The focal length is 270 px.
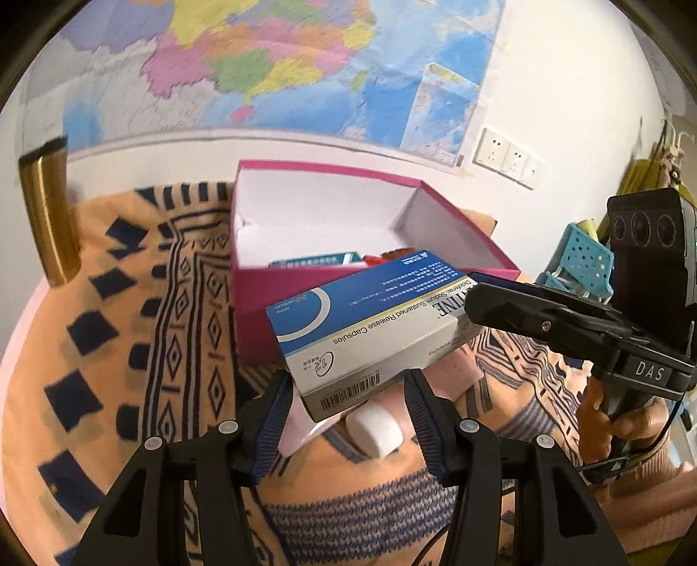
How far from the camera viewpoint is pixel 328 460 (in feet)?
0.58

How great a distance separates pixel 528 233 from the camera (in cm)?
66.0

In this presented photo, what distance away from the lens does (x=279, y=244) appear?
1.160 feet

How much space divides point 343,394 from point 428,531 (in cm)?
15.0

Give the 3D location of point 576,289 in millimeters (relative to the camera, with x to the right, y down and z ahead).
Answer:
(827, -62, 718)

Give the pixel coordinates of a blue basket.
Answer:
(584, 266)

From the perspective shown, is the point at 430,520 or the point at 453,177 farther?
the point at 453,177

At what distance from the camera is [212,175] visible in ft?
1.16

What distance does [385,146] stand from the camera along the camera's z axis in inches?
15.98

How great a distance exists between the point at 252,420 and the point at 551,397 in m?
0.35

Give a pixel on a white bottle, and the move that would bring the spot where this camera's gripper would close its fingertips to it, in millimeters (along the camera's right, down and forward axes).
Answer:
(377, 429), offset (20, 52, 44)

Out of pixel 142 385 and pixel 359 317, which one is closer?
pixel 359 317

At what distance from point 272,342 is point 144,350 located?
0.13 m

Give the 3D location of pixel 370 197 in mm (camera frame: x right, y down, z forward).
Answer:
(33, -174, 401)

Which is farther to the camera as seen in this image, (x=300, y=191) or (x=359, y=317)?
(x=300, y=191)

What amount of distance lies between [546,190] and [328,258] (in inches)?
27.28

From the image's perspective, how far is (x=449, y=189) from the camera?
50.0cm

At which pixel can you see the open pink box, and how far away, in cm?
[305,279], 17.0 cm

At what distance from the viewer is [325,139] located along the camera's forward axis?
372 millimetres

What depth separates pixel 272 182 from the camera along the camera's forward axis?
1.095 ft

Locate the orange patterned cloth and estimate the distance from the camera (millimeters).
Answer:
(131, 348), 190 millimeters
